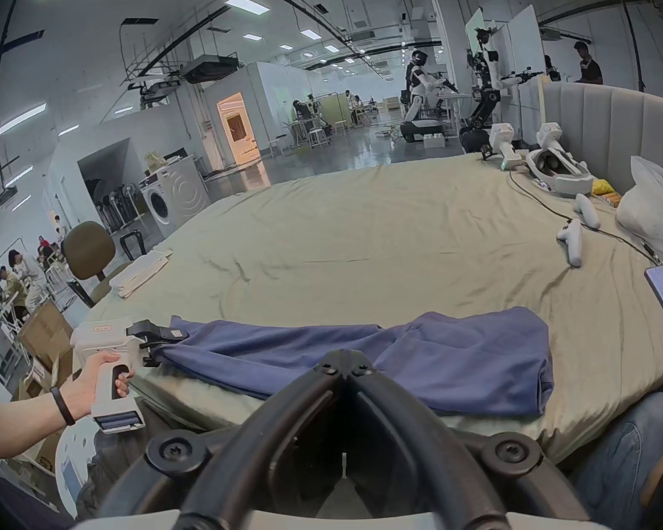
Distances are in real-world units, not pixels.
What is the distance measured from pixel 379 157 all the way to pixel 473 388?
3.632 m

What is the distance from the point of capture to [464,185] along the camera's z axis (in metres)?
0.695

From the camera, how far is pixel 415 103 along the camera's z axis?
323.0 centimetres

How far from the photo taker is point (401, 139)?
4071 mm

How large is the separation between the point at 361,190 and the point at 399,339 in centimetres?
68.4

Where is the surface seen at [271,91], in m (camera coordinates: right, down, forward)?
(-1.841, -4.964, 5.732)

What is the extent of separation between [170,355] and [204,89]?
889.4 centimetres

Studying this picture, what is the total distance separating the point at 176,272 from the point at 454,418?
0.834 m

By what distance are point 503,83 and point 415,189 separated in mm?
2286

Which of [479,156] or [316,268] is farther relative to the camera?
[479,156]

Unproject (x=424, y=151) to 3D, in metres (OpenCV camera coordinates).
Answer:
(1.337, -1.632, 3.075)

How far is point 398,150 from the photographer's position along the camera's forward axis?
11.324ft

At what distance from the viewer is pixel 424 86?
2.984 m

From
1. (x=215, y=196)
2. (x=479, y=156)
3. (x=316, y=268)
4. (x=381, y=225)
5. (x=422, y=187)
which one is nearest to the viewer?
(x=316, y=268)

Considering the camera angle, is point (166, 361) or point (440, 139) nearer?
point (166, 361)

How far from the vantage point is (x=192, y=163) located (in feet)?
8.139

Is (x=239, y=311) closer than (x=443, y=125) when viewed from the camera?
Yes

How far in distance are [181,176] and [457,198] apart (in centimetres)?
286.8

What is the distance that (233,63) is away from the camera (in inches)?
204.21

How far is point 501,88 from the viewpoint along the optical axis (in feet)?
5.320

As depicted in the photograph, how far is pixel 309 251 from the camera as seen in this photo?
23.75 inches

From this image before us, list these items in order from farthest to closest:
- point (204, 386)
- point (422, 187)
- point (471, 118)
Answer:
point (471, 118), point (422, 187), point (204, 386)

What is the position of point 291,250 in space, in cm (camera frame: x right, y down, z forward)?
(-10.5, -3.8, 63.1)
